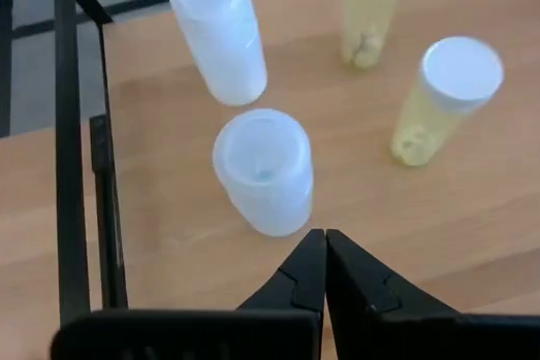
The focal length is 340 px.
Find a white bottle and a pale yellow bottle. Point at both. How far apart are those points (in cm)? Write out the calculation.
White bottle: pixel (219, 25), depth ≈ 13.4 cm
Pale yellow bottle: pixel (462, 70), depth ≈ 11.4 cm
Gap in the image plane ≈ 9.1 cm
Depth gap = 13.4 − 11.4 = 2.0 cm
Total distance = √(gap in the image plane² + depth gap²) = √(9.1² + 2.0²) = 9.3 cm
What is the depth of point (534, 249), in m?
0.153
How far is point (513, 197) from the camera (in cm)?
16.1
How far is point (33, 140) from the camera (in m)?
0.345
